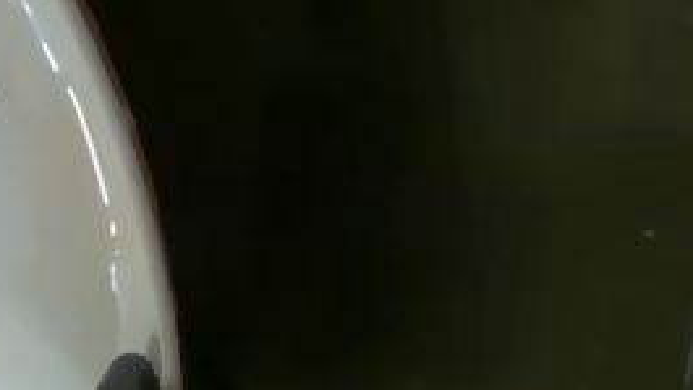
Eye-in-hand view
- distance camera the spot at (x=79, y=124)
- The spot at (x=79, y=124) appears at a camera distance of 9.6 centimeters.
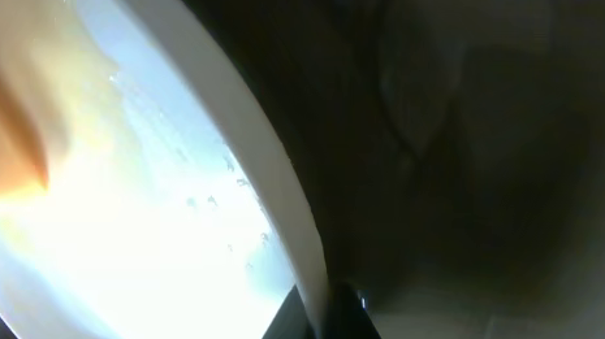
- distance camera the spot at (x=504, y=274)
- The spot at (x=504, y=274) appears at a camera distance of 8.3 centimeters.
